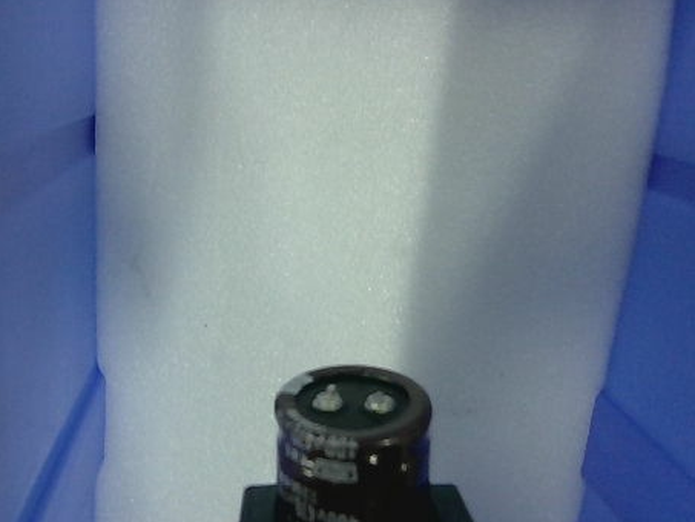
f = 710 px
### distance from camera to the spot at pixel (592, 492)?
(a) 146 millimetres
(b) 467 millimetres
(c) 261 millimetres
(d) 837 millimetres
c

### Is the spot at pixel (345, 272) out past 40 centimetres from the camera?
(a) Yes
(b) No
b

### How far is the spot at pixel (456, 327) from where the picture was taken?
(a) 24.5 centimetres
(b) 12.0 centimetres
a

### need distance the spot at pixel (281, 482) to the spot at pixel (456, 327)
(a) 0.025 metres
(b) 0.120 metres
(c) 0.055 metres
b

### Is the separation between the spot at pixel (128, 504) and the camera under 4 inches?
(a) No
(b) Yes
a

